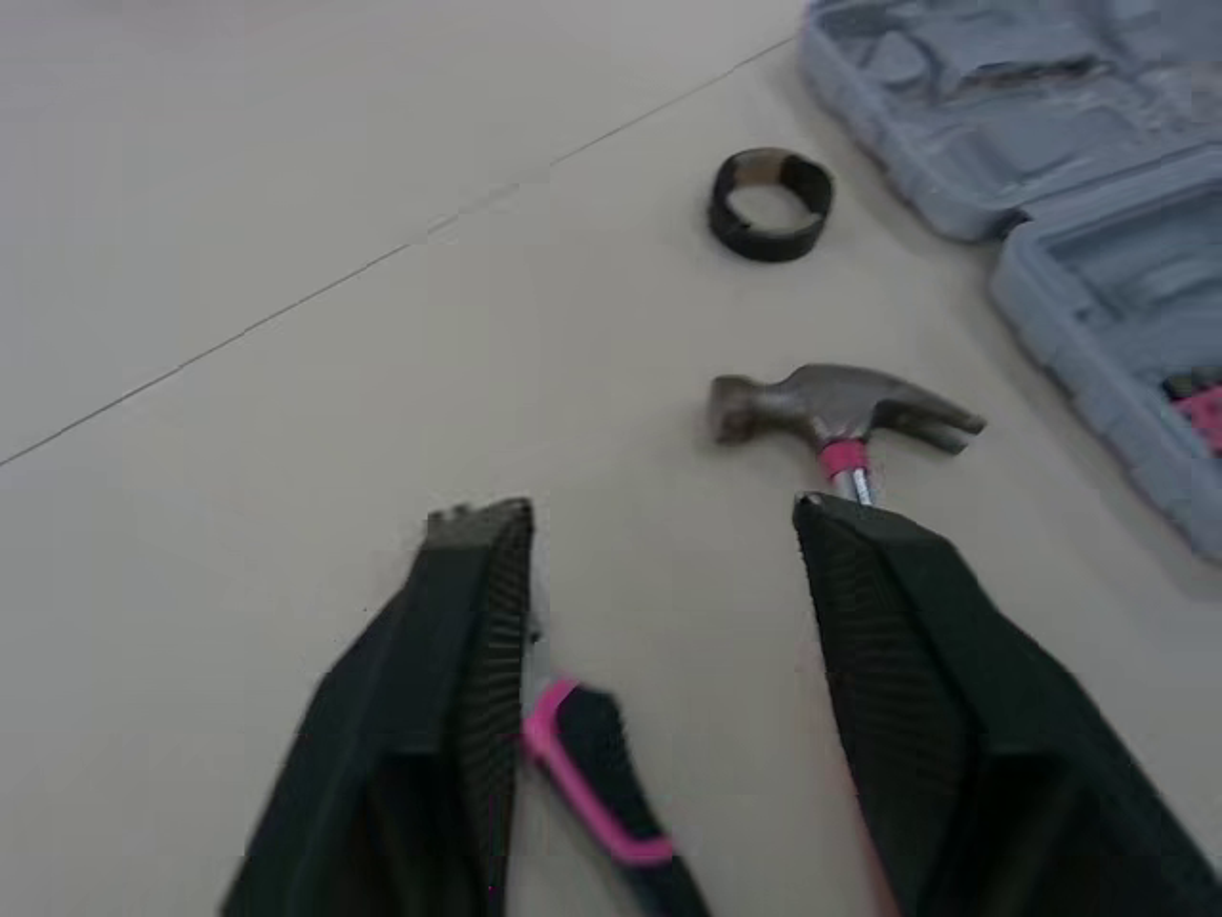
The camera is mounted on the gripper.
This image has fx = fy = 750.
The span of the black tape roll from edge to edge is 42 mm.
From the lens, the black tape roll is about 272 mm away.
